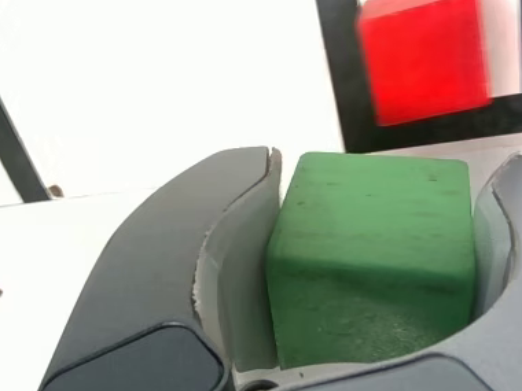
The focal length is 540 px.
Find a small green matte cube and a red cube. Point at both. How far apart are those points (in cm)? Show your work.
Small green matte cube: pixel (370, 268), depth ≈ 10.2 cm
Red cube: pixel (422, 39), depth ≈ 18.4 cm
Offset in the image plane ≈ 7.6 cm
Depth offset = 18.4 - 10.2 = 8.2 cm
Distance = sqrt(offset in the image plane^2 + depth offset^2) = sqrt(7.6^2 + 8.2^2) = 11.2 cm
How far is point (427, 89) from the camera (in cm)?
19.3
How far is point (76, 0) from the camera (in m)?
0.242
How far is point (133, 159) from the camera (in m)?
0.280
